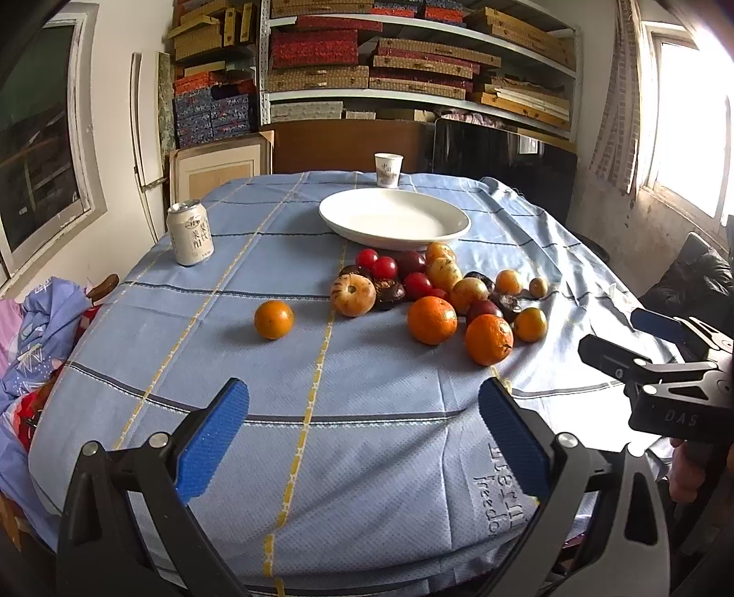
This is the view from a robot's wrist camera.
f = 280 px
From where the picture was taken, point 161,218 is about one hundred thirty-four centimetres away.
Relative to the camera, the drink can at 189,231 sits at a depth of thirty-four centimetres.
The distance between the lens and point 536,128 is one hundred twenty-seven centimetres.
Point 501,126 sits one hundred thirty-four centimetres from the camera.
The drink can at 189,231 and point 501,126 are one hundred seventy-eight centimetres apart.
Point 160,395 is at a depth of twenty centimetres.
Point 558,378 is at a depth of twenty-two centimetres.
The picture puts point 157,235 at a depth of one hundred thirty-three centimetres.
